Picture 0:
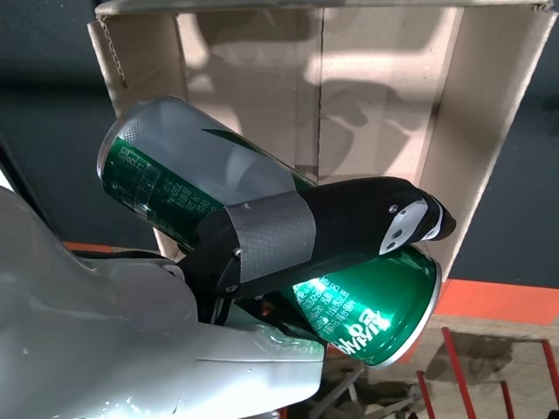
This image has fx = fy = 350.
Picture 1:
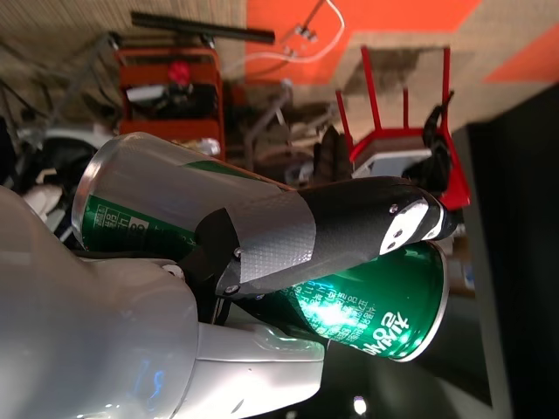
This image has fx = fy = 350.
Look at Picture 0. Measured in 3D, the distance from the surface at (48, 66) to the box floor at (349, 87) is 25.9 cm.
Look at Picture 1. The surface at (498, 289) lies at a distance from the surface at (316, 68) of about 231.5 cm.
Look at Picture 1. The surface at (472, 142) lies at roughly 285.4 cm from the camera.
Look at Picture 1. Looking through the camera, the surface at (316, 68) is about 171.9 cm away.
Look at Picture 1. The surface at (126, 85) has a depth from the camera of 139.6 cm.
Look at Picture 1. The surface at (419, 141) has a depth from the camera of 172.6 cm.
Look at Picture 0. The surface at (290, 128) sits 30.4 cm from the camera.
